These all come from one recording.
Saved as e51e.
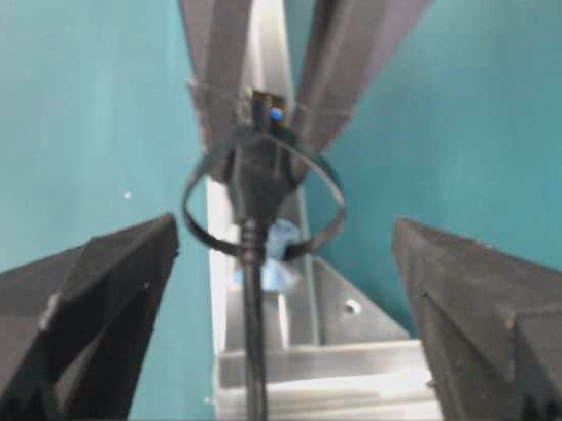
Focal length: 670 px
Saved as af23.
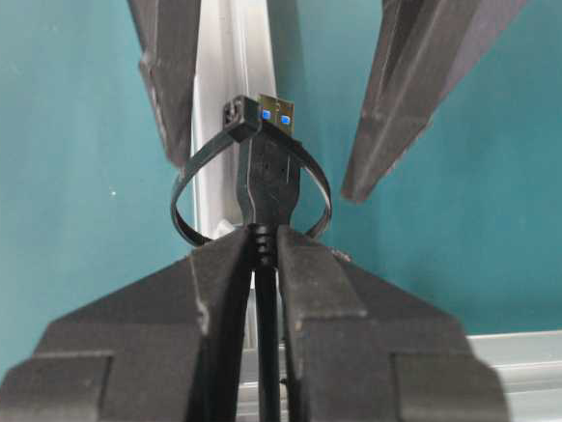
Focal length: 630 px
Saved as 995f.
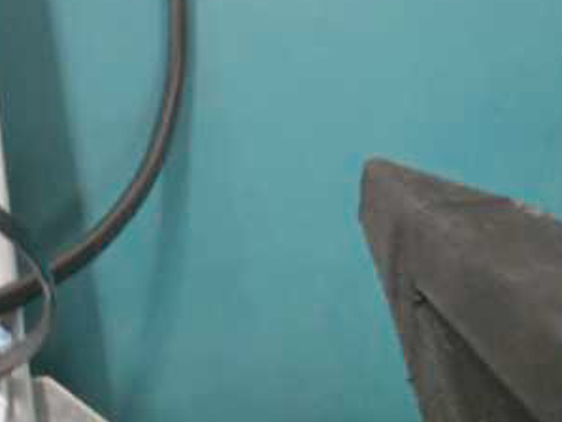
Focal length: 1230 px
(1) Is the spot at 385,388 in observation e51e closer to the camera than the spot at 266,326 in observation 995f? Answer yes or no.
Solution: yes
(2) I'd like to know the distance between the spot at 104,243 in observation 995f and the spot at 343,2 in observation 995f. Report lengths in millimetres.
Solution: approx. 115 millimetres
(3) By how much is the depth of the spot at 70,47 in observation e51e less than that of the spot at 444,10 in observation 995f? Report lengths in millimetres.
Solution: 107 millimetres
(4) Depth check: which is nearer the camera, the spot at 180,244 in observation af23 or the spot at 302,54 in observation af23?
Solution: the spot at 180,244 in observation af23
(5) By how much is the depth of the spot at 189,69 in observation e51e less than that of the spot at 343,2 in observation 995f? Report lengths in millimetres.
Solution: 95 millimetres
